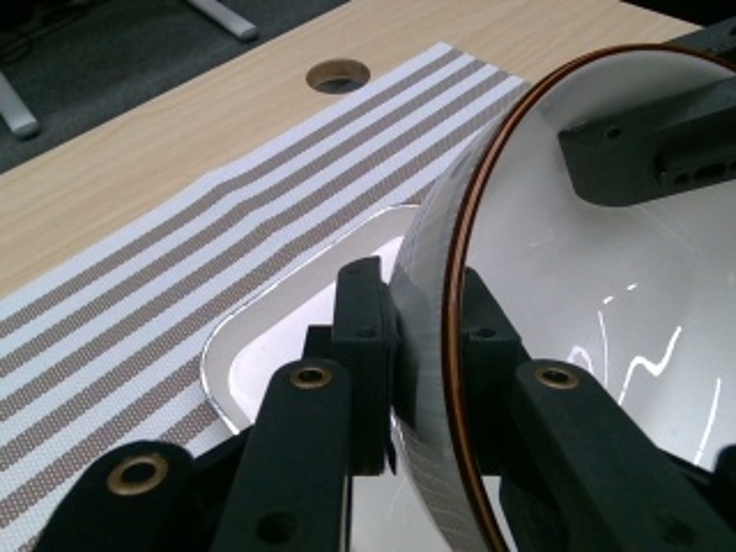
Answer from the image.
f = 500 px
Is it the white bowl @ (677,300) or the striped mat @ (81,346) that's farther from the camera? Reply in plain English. Looking at the white bowl @ (677,300) and the striped mat @ (81,346), the one further back is the striped mat.
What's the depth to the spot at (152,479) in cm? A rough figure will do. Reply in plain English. The z-distance from the camera to the spot at (152,479) is 6 cm.
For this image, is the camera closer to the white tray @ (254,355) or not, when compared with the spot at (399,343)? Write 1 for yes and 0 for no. 0
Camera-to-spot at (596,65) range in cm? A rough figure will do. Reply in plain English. The camera depth at the spot at (596,65) is 9 cm.
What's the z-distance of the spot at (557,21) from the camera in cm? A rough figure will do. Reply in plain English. From the viewpoint of this photo, the spot at (557,21) is 42 cm away.
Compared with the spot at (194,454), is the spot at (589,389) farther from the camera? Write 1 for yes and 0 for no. 0
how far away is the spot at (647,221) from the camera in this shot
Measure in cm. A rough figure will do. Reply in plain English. The spot at (647,221) lies at roughly 13 cm from the camera.
